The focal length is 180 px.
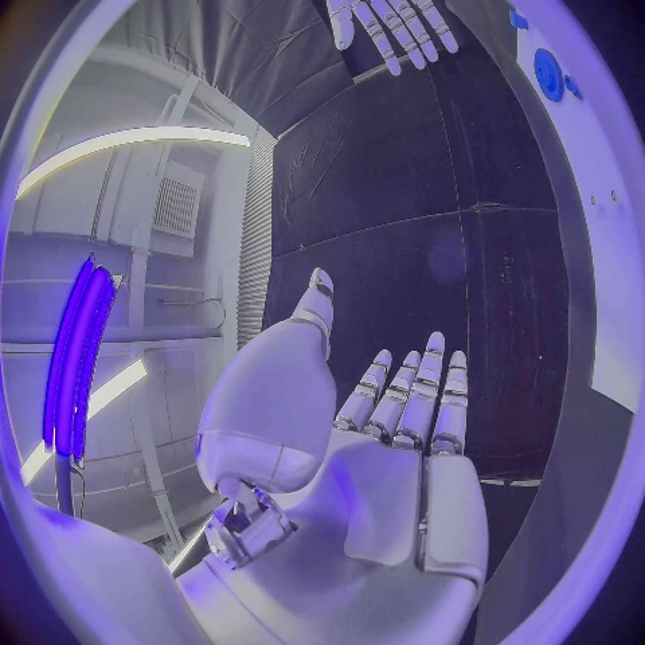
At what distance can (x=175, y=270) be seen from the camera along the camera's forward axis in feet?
3.987

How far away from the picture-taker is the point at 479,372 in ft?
1.484

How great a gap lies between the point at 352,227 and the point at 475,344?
1.926ft

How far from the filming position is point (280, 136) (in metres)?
1.033

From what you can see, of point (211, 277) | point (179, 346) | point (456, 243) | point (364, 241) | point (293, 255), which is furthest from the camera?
point (211, 277)

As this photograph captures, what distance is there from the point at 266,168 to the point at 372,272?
3.897 feet

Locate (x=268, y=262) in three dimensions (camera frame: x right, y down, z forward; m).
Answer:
(-0.386, -0.334, 1.154)

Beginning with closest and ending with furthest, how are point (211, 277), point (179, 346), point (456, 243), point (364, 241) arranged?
point (456, 243), point (364, 241), point (179, 346), point (211, 277)

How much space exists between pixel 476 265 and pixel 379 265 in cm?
35.1

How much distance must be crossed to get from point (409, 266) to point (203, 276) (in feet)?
5.915

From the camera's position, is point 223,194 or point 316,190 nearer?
point 316,190

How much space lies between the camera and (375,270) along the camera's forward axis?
2.203 ft

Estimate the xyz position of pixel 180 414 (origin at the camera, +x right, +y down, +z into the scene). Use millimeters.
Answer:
(-1255, 622, 1203)

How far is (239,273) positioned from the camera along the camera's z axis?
4.618 ft

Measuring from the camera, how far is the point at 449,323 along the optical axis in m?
0.520

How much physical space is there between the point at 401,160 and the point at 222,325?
1678 millimetres

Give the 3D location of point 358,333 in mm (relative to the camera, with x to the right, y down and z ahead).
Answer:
(130, 29, 721)

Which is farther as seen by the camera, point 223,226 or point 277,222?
point 223,226

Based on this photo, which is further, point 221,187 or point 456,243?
point 221,187

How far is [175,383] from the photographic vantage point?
1.203 metres

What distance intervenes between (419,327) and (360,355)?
247 mm

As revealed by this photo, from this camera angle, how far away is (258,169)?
1.290 metres

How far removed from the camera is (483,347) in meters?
0.451
